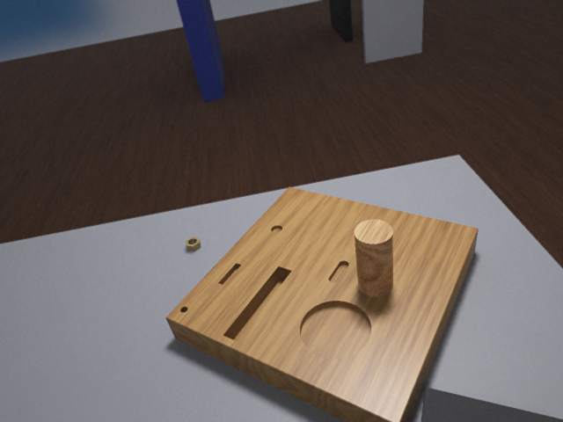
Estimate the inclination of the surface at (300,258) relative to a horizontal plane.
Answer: 0 deg
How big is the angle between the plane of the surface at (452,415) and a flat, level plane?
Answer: 0 deg
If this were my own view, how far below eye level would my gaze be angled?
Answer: 36 deg
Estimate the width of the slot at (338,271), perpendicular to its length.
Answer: 8 millimetres
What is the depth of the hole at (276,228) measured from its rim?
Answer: 4 millimetres
